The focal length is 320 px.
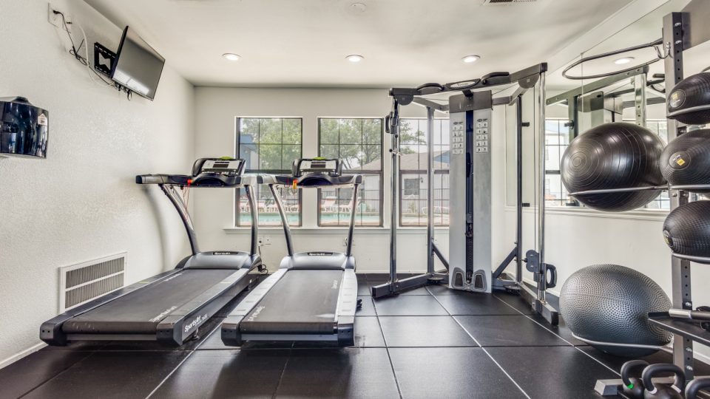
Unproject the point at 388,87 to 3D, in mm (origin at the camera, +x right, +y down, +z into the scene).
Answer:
(497, -1653, 4680)

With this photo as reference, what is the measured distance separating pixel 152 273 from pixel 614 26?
5.32 m

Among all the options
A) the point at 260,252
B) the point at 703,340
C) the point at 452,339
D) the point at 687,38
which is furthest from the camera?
the point at 260,252

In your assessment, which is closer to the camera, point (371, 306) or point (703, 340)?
point (703, 340)

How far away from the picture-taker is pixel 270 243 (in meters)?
4.63

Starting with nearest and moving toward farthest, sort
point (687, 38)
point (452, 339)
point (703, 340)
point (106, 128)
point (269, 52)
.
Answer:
1. point (703, 340)
2. point (687, 38)
3. point (452, 339)
4. point (106, 128)
5. point (269, 52)

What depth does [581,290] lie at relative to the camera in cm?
211

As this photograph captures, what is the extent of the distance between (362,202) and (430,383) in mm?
3170

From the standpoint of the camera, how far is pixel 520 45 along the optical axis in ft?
11.2

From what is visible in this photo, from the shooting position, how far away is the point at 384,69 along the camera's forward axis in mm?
4008

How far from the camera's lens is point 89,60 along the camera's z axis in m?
2.71

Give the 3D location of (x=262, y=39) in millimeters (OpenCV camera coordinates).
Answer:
(-946, -1632, 3232)

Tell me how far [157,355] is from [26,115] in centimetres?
169

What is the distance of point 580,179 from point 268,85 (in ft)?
13.2

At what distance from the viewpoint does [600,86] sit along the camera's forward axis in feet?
10.1

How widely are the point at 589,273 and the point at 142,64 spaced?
4.20 metres

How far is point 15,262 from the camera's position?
6.97ft

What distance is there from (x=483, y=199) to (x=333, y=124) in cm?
242

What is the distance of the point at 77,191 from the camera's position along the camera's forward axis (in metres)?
2.60

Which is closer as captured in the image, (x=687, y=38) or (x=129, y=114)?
(x=687, y=38)

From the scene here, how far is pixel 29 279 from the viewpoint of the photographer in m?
2.21

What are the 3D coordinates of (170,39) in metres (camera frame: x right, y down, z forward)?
(-1.89, -1.64, 3.26)

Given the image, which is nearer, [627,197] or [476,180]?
[627,197]
